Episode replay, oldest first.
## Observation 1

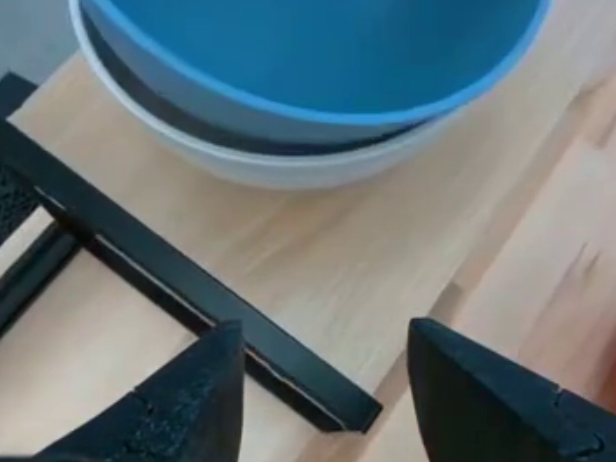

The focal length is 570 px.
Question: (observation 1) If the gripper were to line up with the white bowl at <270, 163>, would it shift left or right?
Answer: left

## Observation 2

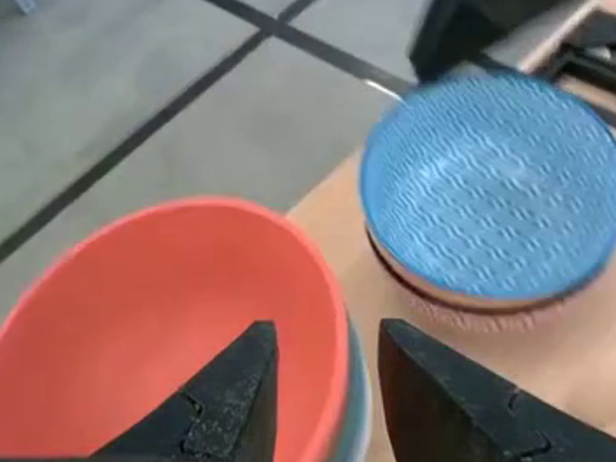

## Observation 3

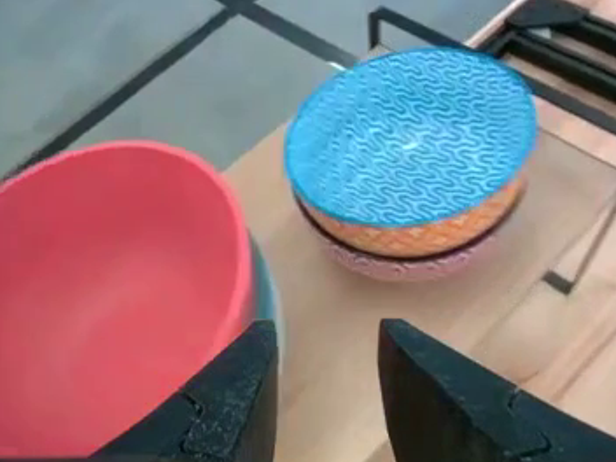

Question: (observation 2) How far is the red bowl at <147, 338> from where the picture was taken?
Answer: roughly 10.7 inches

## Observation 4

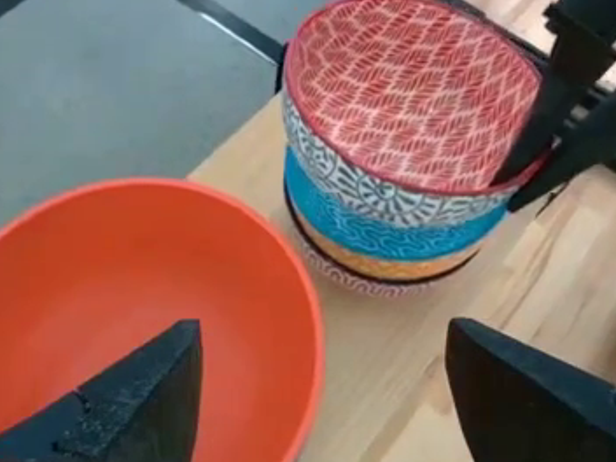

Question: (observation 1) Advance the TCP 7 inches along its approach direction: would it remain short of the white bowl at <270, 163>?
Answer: no

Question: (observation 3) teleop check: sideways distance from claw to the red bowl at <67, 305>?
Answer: left: 4.4 inches

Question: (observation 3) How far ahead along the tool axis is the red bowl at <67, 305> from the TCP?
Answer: roughly 6.1 inches

